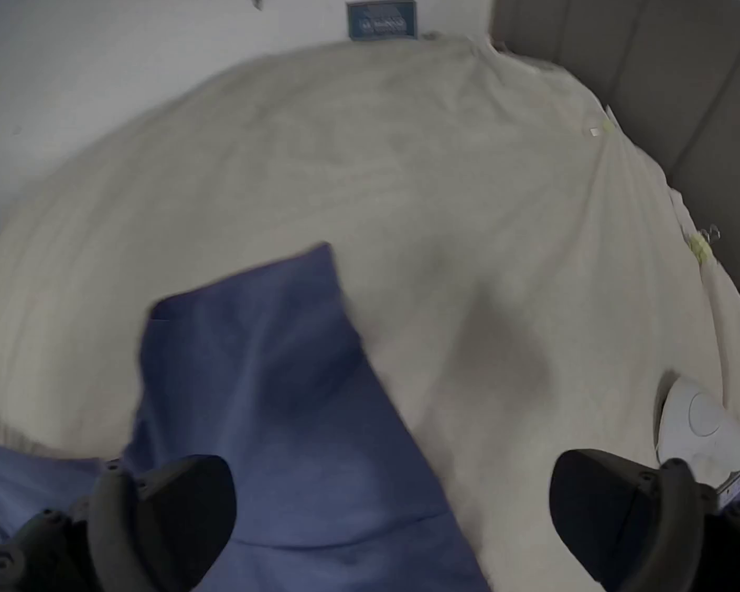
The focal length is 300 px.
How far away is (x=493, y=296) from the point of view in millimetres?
177

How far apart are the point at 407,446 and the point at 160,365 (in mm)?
187

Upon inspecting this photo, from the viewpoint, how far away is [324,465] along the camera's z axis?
143 millimetres

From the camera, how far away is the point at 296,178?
265mm

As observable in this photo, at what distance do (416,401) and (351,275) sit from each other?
0.094 m

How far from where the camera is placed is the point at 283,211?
0.244m

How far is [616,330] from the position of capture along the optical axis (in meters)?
0.152

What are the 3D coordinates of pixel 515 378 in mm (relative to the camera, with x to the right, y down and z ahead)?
(82, 47, 152)

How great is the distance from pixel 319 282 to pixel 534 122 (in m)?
0.306

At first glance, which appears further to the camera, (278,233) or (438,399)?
(278,233)

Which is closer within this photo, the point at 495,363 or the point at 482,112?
the point at 495,363

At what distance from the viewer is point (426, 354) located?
0.167 m

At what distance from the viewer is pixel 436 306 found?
0.180 meters

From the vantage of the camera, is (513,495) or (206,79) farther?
(206,79)

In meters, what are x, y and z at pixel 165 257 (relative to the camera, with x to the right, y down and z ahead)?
(-0.194, -0.038, 0.241)

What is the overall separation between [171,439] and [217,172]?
0.895 ft

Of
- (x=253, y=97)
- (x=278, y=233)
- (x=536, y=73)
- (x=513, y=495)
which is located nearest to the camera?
(x=513, y=495)

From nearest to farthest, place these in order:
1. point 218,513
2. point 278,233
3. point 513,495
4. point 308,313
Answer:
point 218,513 < point 513,495 < point 308,313 < point 278,233

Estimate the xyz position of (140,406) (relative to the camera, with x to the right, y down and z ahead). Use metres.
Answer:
(-0.177, 0.080, 0.174)

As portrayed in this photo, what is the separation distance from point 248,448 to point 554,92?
1.677 ft

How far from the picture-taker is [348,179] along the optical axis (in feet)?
0.828

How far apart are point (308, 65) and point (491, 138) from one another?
1.394ft

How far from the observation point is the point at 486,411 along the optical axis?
14.7 cm
